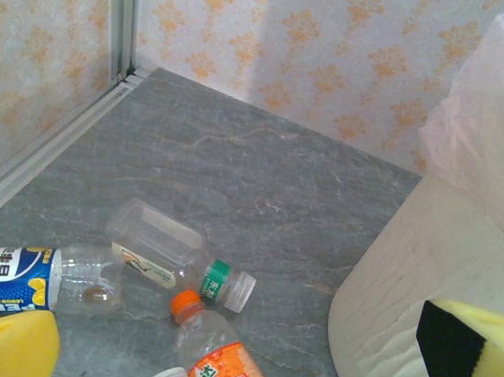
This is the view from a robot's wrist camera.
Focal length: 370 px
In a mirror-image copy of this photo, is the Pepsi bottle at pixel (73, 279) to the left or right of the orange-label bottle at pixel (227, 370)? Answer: right
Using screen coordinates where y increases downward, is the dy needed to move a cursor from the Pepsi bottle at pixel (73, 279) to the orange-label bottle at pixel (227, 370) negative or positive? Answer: positive
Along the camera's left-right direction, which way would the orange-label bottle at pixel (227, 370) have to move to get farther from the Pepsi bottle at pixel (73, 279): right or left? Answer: right
